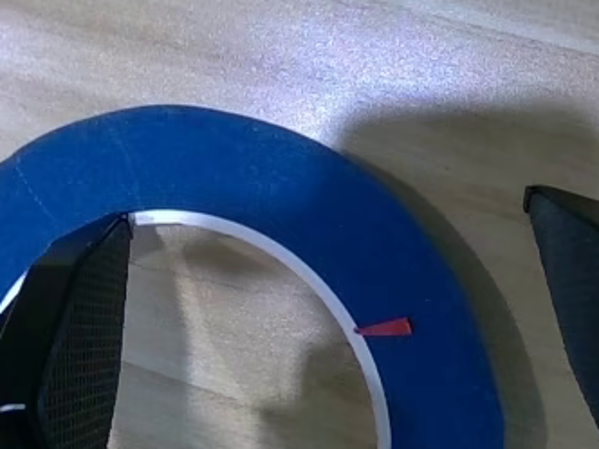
(1) What distance separates the point at column 154, row 377 from the point at column 253, row 60 in inches?
Solution: I get 2.7 inches.
(2) From this vantage point, how far off is the point at column 253, row 60 in inches?
Solution: It's 5.5 inches away.
(3) what depth is the point at column 138, row 141 at
Report lengths in inches.
Solution: Somewhere near 5.4 inches.
(4) How much distance separates the camera from the point at column 58, row 204 in inches?
Solution: Roughly 5.4 inches from the viewpoint.
(5) Is distance camera to the point at column 161, row 437 smaller than 11 inches? Reply YES or NO.
Solution: YES.
